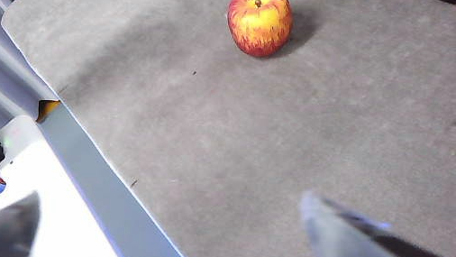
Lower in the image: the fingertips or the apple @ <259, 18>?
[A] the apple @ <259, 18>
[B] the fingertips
[B]

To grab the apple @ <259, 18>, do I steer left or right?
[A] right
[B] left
[A]

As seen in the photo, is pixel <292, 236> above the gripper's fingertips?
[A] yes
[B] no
[B]

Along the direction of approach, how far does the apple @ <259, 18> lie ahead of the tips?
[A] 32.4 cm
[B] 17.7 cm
[A]

